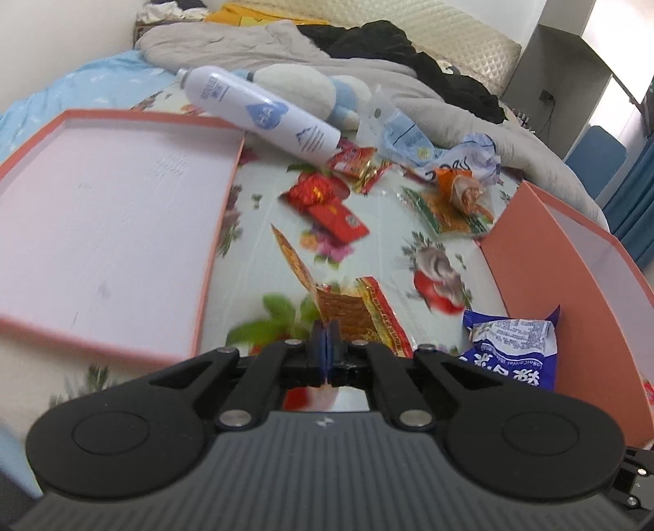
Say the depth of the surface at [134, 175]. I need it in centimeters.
approximately 29cm
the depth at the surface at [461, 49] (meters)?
approximately 1.44m
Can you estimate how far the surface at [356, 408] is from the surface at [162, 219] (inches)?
approximately 9in
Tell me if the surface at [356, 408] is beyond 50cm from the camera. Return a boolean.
false
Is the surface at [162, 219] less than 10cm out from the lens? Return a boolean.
false
